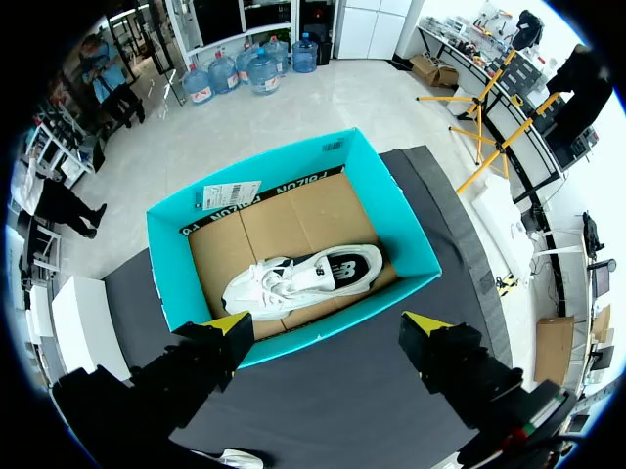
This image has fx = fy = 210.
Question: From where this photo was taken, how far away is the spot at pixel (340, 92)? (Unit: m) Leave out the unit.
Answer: 1.620

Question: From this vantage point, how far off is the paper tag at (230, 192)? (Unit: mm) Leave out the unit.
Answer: 339

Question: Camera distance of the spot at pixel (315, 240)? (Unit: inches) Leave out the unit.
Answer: 16.5

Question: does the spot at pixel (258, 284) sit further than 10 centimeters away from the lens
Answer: yes

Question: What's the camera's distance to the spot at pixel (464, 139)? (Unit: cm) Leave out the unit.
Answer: 162.3

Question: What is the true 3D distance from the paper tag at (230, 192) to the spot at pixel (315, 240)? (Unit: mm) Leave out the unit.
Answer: 193

